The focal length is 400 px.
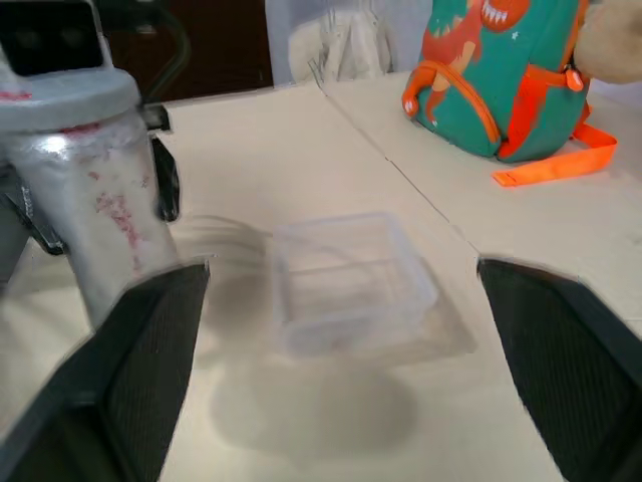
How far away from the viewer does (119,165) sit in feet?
0.50

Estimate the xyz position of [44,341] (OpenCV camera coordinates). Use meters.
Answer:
(-0.205, 0.081, 0.300)

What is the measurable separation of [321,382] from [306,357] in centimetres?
2.2

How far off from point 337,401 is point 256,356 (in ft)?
0.21

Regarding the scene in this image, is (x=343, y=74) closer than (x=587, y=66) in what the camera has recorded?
No

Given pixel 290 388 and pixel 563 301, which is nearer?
pixel 563 301

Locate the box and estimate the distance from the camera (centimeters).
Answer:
[352,280], 33.8 centimeters

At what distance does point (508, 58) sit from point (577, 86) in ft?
0.26

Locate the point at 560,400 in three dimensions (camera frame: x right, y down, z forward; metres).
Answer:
(0.044, 0.030, 0.071)

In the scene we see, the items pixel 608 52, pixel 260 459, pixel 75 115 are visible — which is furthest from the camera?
pixel 608 52

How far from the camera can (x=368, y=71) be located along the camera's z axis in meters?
1.25

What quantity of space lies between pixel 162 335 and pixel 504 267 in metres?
0.07

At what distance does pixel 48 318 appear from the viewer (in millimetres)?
318

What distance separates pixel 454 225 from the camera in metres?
0.40

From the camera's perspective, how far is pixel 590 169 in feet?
1.58

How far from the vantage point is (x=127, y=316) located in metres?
0.07

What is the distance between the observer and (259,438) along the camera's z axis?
0.24 meters

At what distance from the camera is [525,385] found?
0.08 metres
